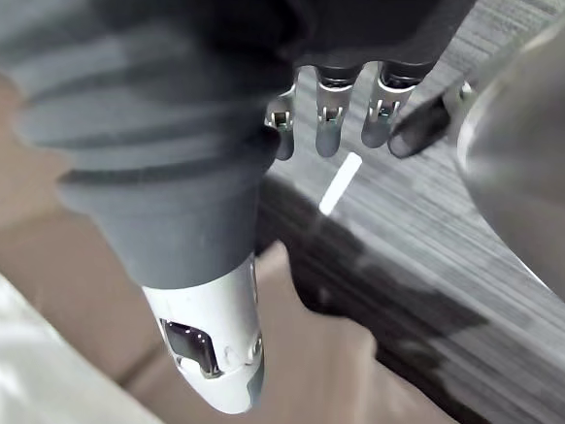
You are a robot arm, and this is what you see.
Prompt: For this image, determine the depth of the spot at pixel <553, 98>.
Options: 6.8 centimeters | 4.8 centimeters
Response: 6.8 centimeters

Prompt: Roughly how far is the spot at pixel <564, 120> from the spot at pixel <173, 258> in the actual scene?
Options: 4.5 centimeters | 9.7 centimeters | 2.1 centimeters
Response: 9.7 centimeters

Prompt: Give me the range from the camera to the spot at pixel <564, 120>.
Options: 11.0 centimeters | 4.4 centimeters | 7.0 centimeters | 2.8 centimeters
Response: 7.0 centimeters

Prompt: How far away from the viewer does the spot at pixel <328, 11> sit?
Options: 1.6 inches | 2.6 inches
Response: 2.6 inches

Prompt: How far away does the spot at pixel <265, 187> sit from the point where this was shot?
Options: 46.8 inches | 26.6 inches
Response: 26.6 inches

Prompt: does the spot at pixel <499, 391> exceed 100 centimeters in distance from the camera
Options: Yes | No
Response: No

